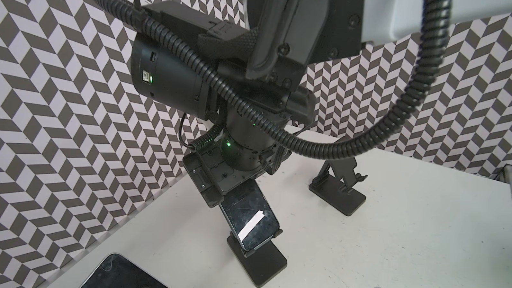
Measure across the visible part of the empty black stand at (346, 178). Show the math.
Physical size ~ 9.9 cm
Endpoints: (329, 203), (356, 164)
Size in the image = sqrt((356 - 329)**2 + (203 - 164)**2) = 47 px
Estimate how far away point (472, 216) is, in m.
0.428
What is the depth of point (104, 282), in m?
0.250
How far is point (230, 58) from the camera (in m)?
0.148
